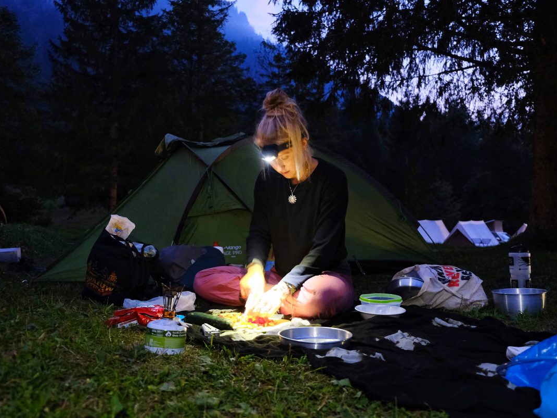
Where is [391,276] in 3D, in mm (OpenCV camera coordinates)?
(1228, 727, 5330)

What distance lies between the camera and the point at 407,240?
5597 millimetres

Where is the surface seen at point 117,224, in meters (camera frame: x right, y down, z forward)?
(-1.29, 0.13, 3.94)

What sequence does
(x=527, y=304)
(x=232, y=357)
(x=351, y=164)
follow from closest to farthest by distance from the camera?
1. (x=232, y=357)
2. (x=527, y=304)
3. (x=351, y=164)

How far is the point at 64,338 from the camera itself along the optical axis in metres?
2.41

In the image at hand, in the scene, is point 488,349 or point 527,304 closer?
point 488,349

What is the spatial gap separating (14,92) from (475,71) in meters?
18.9

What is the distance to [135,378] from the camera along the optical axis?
1.96m

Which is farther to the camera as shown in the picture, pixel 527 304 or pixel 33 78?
pixel 33 78

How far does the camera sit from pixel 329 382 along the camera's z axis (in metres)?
2.08

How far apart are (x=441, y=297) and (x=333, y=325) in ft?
3.68

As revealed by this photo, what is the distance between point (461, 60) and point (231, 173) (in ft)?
15.5

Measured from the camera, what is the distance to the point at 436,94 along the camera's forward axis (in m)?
8.59

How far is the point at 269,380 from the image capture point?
2119 millimetres

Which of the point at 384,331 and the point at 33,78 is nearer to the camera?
the point at 384,331

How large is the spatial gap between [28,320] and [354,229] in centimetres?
351

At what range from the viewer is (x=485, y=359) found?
94.7 inches

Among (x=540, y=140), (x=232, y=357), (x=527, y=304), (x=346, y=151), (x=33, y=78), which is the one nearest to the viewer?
(x=232, y=357)

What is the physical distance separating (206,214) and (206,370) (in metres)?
3.04

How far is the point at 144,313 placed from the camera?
9.52ft

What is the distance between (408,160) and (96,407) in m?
36.0

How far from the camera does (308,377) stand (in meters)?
2.15

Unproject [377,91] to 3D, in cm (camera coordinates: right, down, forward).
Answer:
(166, -196, 823)
